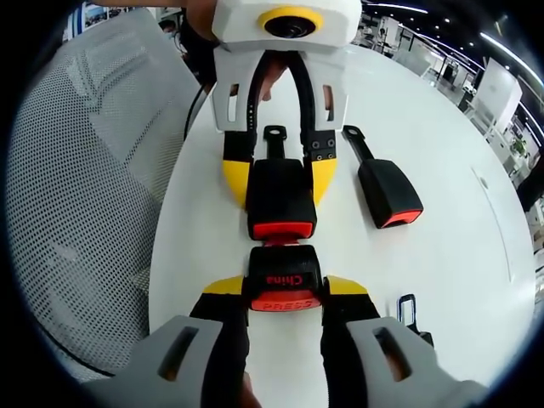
1. From this vantage point, how far off is point (350, 111), in millimeters? A rough figure will do. Just the number.
268
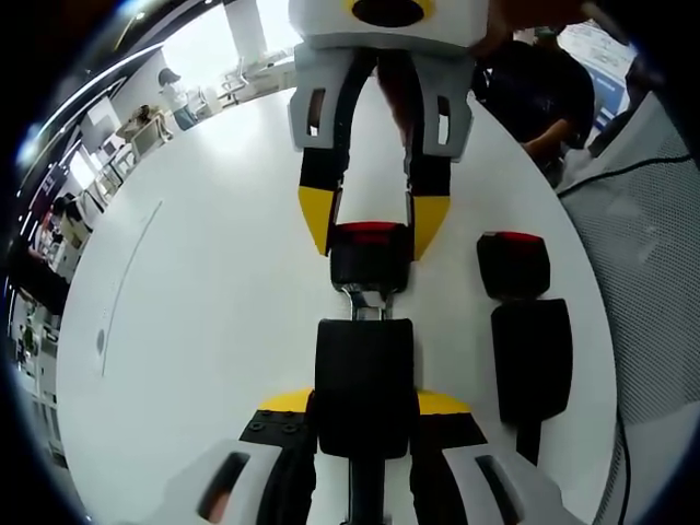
2. From this vantage point, how far off is point (436, 247), in millimeters? A rough figure will do. Just the number.
168
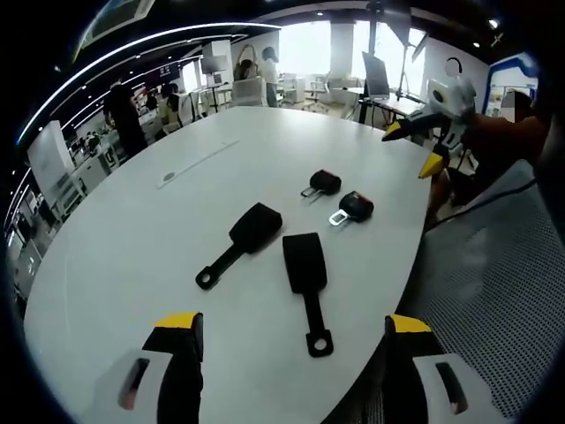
3. From this vantage point, how far off is point (239, 205), in millimeters? A rough figure will do. Just the number.
333
